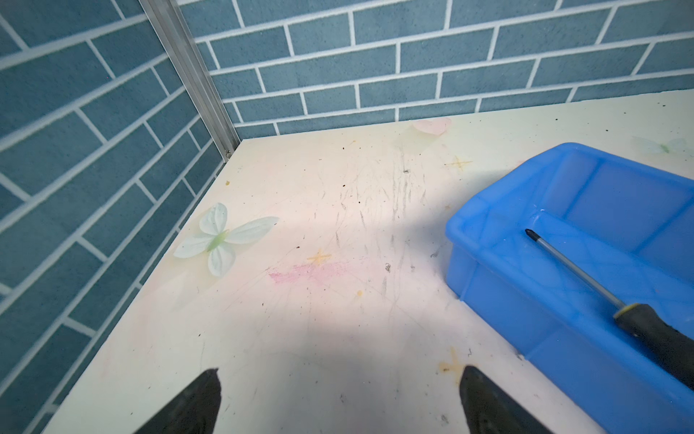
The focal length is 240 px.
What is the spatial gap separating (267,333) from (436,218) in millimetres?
187

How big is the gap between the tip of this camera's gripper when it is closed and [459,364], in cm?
10.9

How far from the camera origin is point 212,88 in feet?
1.357

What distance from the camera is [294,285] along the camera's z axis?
224 mm

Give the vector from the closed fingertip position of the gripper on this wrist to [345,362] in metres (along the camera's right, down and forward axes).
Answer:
(0.004, 0.038, 0.080)

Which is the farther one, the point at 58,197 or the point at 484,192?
the point at 58,197

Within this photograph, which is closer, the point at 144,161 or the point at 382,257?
the point at 382,257

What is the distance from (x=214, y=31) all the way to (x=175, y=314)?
1.238 ft

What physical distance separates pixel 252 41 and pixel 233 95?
92 mm

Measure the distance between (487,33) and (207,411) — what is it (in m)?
0.450

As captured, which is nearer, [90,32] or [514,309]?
[514,309]

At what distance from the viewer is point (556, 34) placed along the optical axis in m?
0.312

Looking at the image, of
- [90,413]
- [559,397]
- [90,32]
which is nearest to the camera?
[559,397]

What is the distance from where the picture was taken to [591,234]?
20.0 centimetres

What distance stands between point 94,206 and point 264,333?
240 millimetres

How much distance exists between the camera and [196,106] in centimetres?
41.2

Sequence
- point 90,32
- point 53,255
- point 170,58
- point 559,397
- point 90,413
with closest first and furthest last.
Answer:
point 559,397 → point 90,413 → point 53,255 → point 90,32 → point 170,58

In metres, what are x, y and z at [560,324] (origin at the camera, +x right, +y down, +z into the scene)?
(0.110, 0.044, 0.120)

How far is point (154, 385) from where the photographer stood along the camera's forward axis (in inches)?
7.38

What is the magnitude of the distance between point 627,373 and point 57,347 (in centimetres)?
41.4

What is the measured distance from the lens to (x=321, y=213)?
281mm

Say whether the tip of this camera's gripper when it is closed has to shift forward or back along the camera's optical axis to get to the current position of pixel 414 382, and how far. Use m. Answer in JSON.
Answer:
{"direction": "forward", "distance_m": 0.064}

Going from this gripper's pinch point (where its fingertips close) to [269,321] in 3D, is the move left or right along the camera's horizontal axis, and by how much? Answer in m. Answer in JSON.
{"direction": "left", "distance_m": 0.060}

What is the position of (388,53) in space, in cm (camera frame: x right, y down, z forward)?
(6.8, -23.7, 35.0)

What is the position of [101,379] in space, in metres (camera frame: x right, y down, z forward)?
(-0.197, 0.115, 0.199)

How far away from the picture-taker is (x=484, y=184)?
0.871ft

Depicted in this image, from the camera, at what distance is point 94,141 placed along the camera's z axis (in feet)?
0.872
